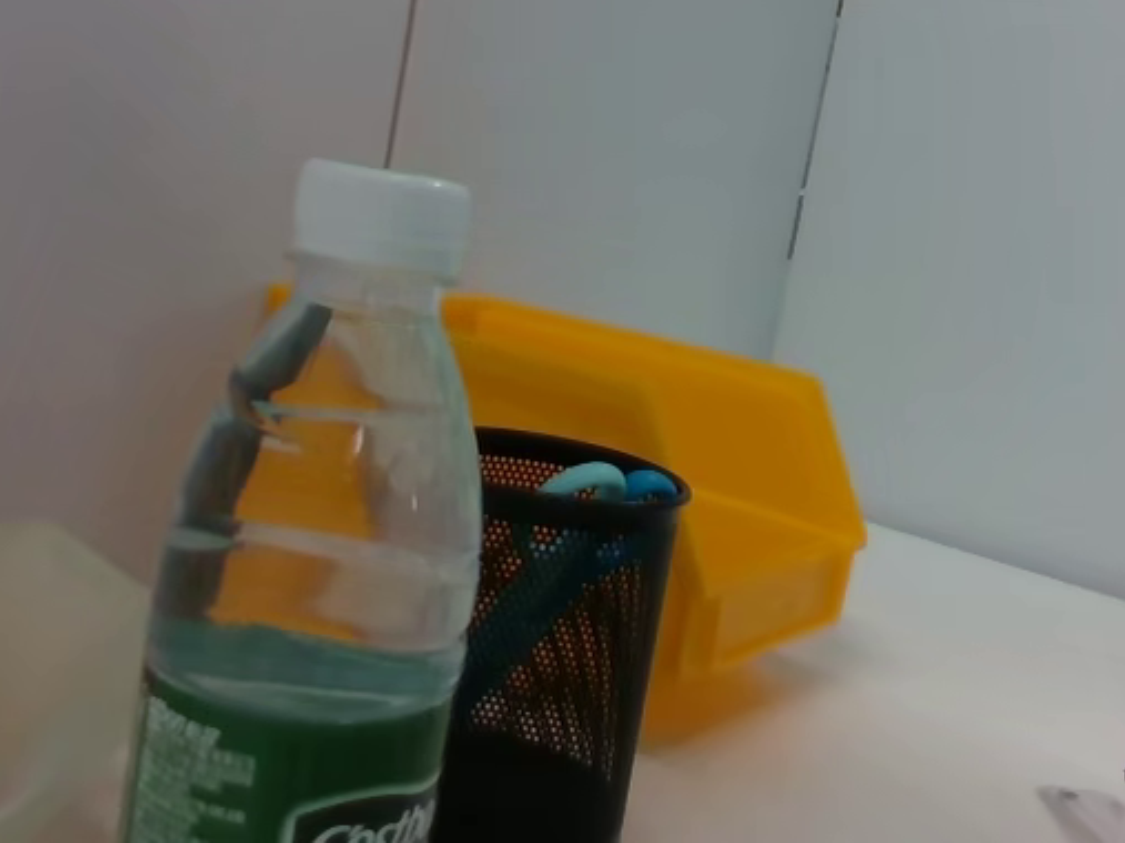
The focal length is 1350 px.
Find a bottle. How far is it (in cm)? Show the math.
Position in the image: (318, 577)
Edges: (181, 493), (478, 544)
Size in the image = sqrt((478 - 181)**2 + (544 - 493)**2) = 301 px
Actual size ~ 5.5 cm
Distance = focal length * actual size / size in the image = 1350 * 5.5 / 301 = 24.7 cm
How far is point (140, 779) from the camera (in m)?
0.247
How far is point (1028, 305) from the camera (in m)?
0.842
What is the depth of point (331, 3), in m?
0.540
